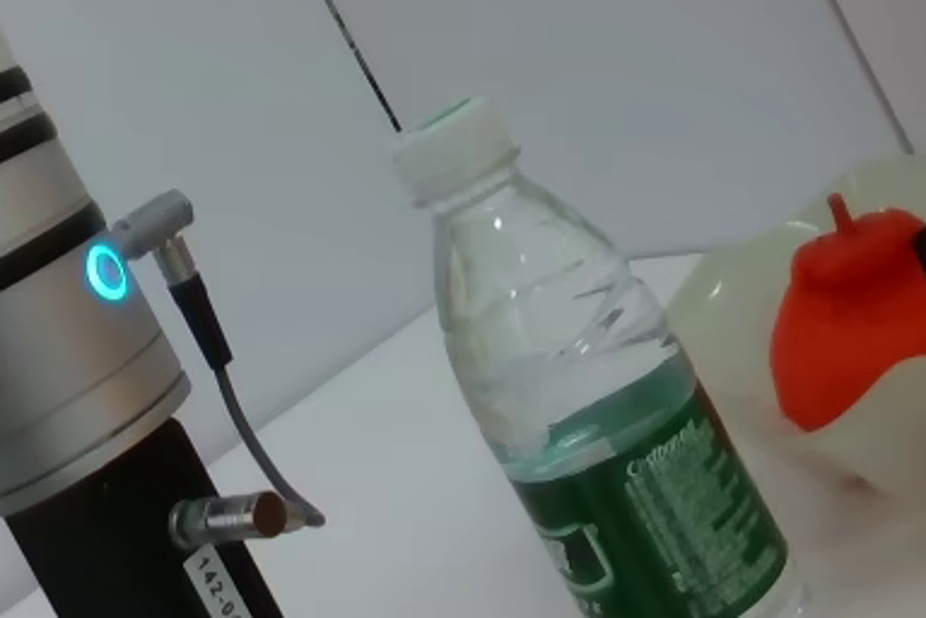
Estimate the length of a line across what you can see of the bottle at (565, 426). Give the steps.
Physical size ≈ 5.8 cm
Edge pixels: (499, 463), (688, 360)
Apparent size = √((688 - 499)² + (463 - 360)²) = 215 px
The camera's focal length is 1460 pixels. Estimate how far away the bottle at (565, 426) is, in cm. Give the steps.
Distance = focal length × physical size / apparent size = 1460 × 5.8 / 215 = 39.4 cm
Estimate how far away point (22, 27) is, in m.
0.902
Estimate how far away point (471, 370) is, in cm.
39.4
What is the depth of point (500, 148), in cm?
38.7
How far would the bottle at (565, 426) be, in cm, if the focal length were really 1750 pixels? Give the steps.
Distance = focal length × physical size / apparent size = 1750 × 5.8 / 215 = 47.2 cm
